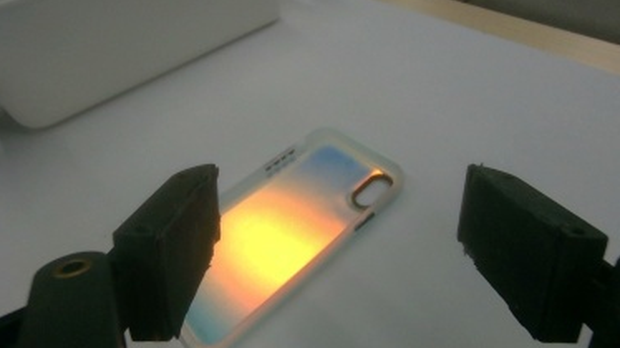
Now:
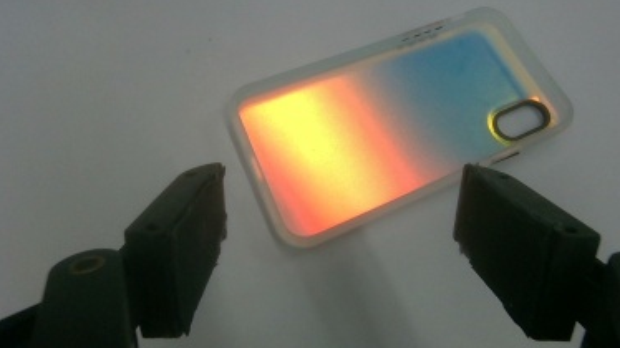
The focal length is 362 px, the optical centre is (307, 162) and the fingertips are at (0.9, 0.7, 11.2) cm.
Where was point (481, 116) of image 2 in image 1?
[341, 198]
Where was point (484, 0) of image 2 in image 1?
[319, 123]
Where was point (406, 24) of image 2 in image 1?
[269, 157]
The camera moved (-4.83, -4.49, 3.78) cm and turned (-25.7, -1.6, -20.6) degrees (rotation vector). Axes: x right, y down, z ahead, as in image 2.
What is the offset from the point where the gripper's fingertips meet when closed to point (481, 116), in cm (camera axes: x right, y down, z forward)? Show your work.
Match in image 1: (341, 198)
Lens distortion: small
Without the rotation = (341, 198) rotated by (25.7, 1.6, 20.6) degrees = (368, 46)
Disparity in x = 368 - 481 = -113 px
Pixels from centre = 368 - 307 = 61 px
Depth = (focal length · move right - pixels from centre · move ahead) / disparity = (362 · (-4.83) - 61 · 3.78) / (-113) = (-1748.46 - 230.58) / (-113) = -1979.04 / (-113) = 17.5 cm
Right of the camera = (x - centre x) · depth / focal length = (481 - 307) · 17.5 / 362 = 8.4 cm
Down from the camera = (y - centre y) · depth / focal length = (116 - 162) · 17.5 / 362 = -2.2 cm
Offset = (right, down, depth) - fingertips = (8.4, -2.2, 17.5) - (0.9, 0.7, 11.2) = (7.5, -2.9, 6.3) cm
Between the fingers? no
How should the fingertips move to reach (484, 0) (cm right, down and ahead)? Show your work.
Match in image 1: (319, 123)
Lens distortion: small
Without the rotation = (319, 123) rotated by (25.7, 1.6, 20.6) degrees = (380, -48)
Disparity in x = 380 - 484 = -104 px
Pixels from centre = 380 - 307 = 73 px
Depth = (focal length · move right - pixels from centre · move ahead) / disparity = (362 · (-4.83) - 73 · 3.78) / (-104) = (-1748.46 - 275.94) / (-104) = -2024.4 / (-104) = 19.5 cm
Right of the camera = (x - centre x) · depth / focal length = (484 - 307) · 19.5 / 362 = 9.5 cm
Down from the camera = (y - centre y) · depth / focal length = (0 - 162) · 19.5 / 362 = -8.7 cm
Offset = (right, down, depth) - fingertips = (9.5, -8.7, 19.5) - (0.9, 0.7, 11.2) = (8.6, -9.4, 8.3) cm
Between the fingers? no
